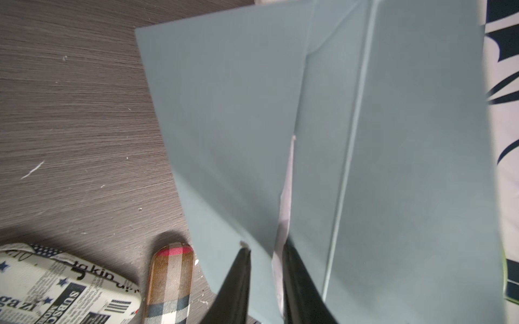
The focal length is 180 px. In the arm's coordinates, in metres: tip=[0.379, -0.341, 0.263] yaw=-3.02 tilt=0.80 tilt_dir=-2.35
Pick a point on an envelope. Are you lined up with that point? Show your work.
Envelope: at (361, 76)
Spot straight below the gripper: (167, 189)
Offset right in the picture ~ -0.007 m (measured parallel to the ground, though from here the point appears right of the landing spot)
Offset up in the picture ~ 0.071 m
Picture right, in the arm's axes = (cos(yaw), sin(yaw)) = (cos(-3.02), sin(-3.02)) = (-0.993, -0.121)
Picture up, in the arm's axes = (-sin(yaw), cos(yaw)) = (0.121, -0.993)
Move = offset right * picture right + offset up * picture up = -0.007 * (-0.993, -0.121) + 0.071 * (0.121, -0.993) = (0.016, -0.070) m
New position = tip + move = (0.379, -0.341) + (0.016, -0.070) = (0.395, -0.411) m
Distance to move = sqrt(0.016**2 + (-0.070)**2) = 0.072 m
Lined up (within 0.02 m)? 0.072 >= 0.02, so no
